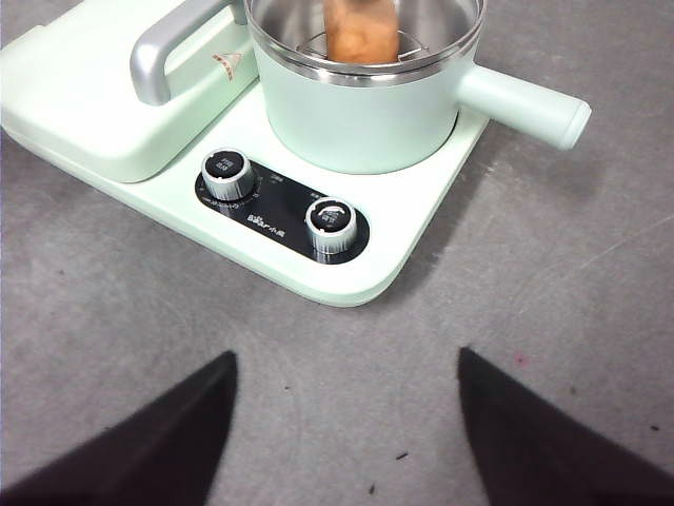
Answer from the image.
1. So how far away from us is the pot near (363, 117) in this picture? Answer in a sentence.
It's roughly 302 mm from the lens.
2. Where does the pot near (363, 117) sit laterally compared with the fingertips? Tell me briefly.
11 mm to the right.
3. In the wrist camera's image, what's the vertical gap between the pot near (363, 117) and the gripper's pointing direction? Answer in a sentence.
That's 42 mm up, gripper frame.
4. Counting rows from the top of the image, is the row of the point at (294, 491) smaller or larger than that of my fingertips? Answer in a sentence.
The row number is larger for the point at (294, 491).
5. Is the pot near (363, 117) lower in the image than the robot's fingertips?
No.
